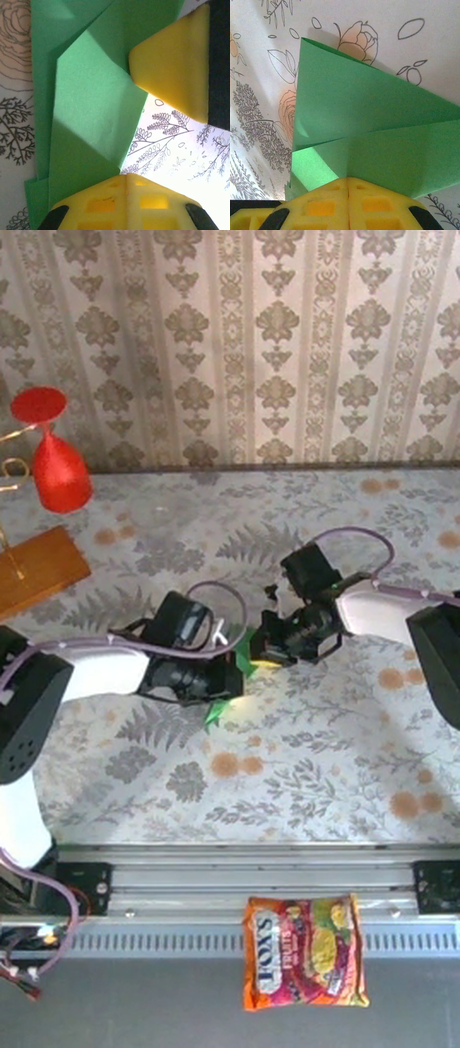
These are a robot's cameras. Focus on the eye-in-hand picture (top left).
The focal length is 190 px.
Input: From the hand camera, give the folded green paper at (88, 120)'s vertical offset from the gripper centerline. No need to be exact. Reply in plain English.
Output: A correction of 4 cm up.
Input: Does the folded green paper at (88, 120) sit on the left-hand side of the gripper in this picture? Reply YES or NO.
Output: YES.
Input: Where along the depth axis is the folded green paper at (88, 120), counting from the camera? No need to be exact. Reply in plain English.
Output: 7 cm.
